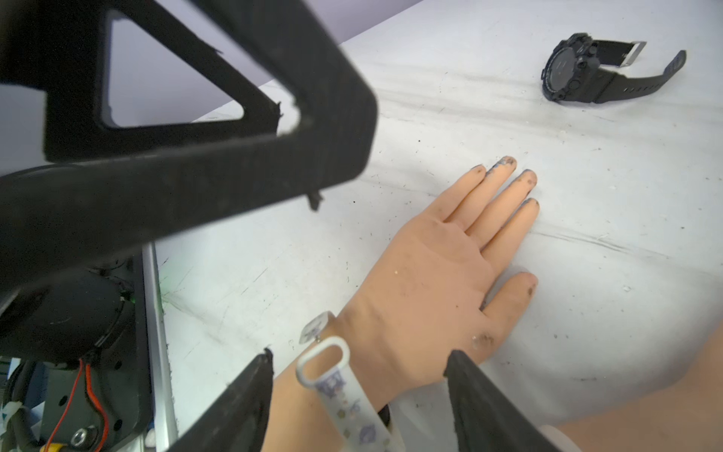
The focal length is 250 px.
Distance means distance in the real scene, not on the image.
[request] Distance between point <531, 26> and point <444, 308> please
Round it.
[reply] 17 inches
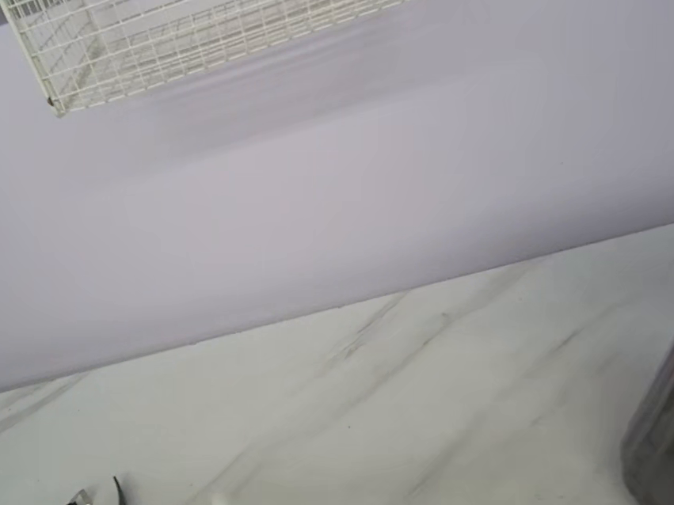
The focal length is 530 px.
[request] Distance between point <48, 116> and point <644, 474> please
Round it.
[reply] 22 inches
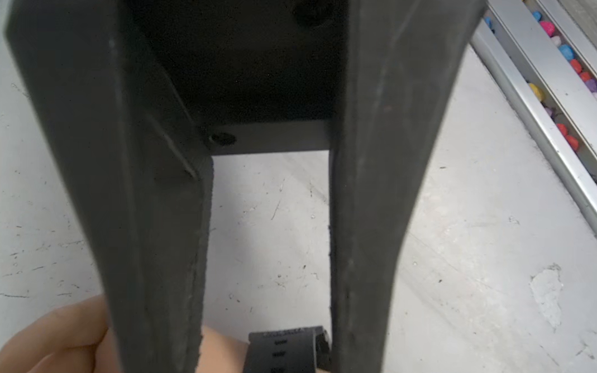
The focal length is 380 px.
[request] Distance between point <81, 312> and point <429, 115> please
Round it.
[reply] 5 inches
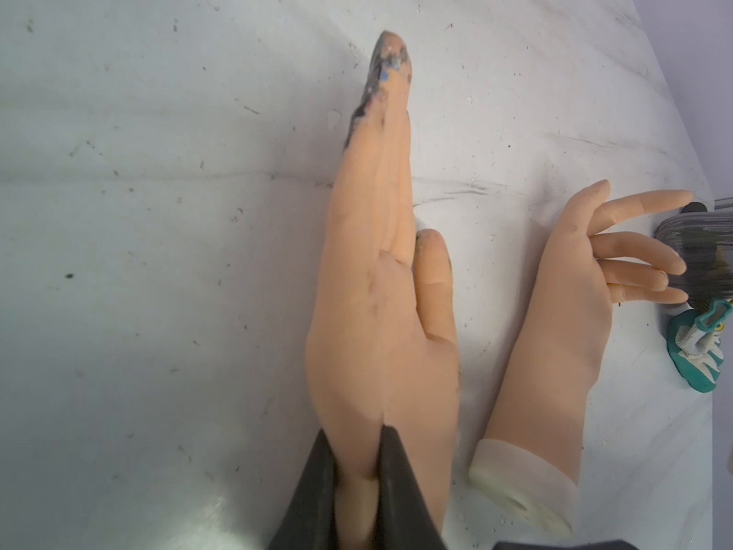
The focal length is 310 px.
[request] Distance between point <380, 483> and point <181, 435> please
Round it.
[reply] 3 inches
